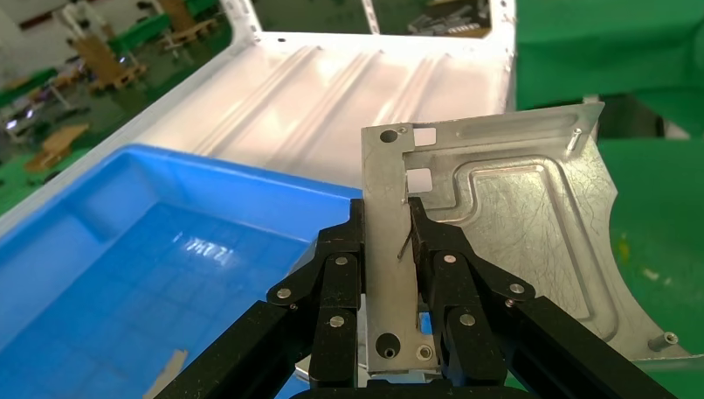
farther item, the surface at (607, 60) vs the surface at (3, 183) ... surface at (607, 60)
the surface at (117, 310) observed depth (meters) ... 0.404
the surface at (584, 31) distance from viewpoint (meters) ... 1.159
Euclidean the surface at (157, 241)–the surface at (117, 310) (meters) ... 0.095
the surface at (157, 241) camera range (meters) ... 0.471
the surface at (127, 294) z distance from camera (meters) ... 0.417
